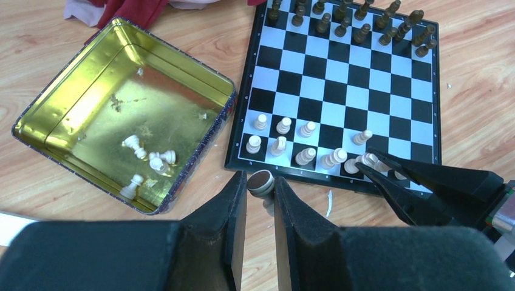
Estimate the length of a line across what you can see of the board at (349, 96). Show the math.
True span: about 27.8 cm
Edge pixels: (243, 77), (439, 112)
Apparent span = sqrt((439 - 243)^2 + (112 - 77)^2) = 199 px
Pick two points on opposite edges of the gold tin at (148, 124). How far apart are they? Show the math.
True span: about 17.6 cm
Edge pixels: (60, 72), (203, 156)
Apparent span = sqrt((203 - 60)^2 + (156 - 72)^2) = 166 px
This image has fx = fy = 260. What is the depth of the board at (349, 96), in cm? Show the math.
Depth = focal length * true span / apparent span = 260 * 27.8 / 199 = 36.3 cm
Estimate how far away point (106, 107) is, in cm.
32.2
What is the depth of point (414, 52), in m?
0.384
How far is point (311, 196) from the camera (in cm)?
33.2
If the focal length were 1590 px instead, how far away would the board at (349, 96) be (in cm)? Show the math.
Depth = focal length * true span / apparent span = 1590 * 27.8 / 199 = 222.1 cm
